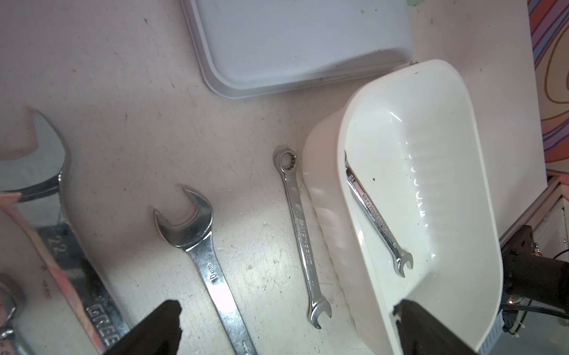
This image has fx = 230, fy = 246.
Query: Which object has the greater depth, pixel x=276, y=153 or pixel x=252, y=6?
Result: I'd go with pixel x=276, y=153.
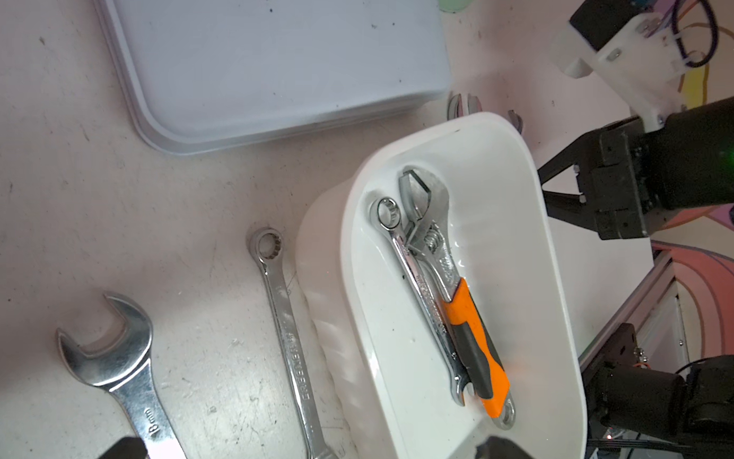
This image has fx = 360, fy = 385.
Query: Which object has the greater depth, pixel x=18, y=231 or pixel x=474, y=342?
Result: I'd go with pixel x=474, y=342.
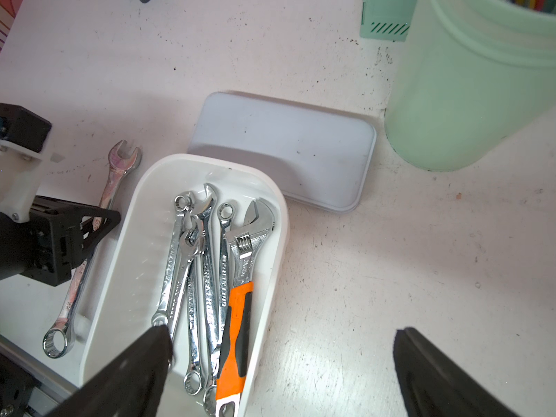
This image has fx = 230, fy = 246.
Query: Which object has the greater depth, pixel x=313, y=251 or pixel x=41, y=85?
Result: I'd go with pixel x=41, y=85.
